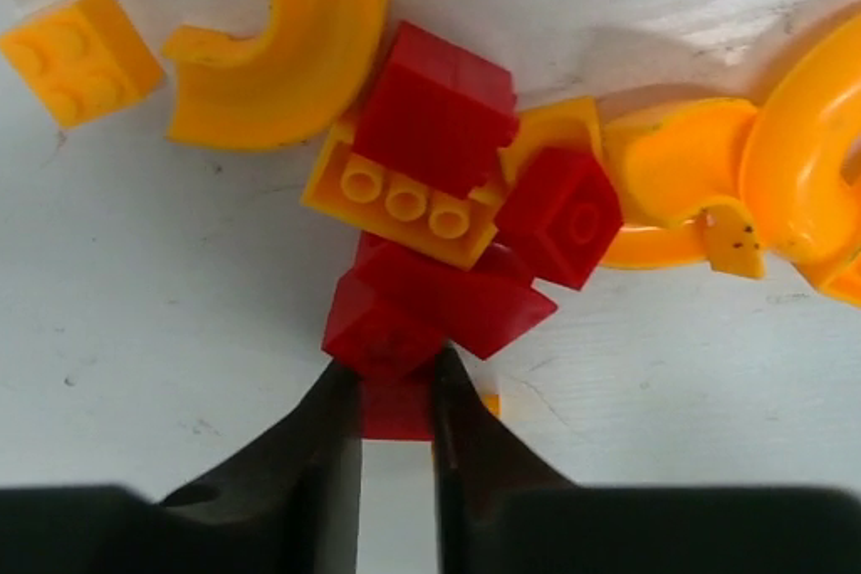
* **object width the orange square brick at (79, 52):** 1.8 cm
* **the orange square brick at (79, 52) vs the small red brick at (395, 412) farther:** the small red brick
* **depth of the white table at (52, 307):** 14.7 cm
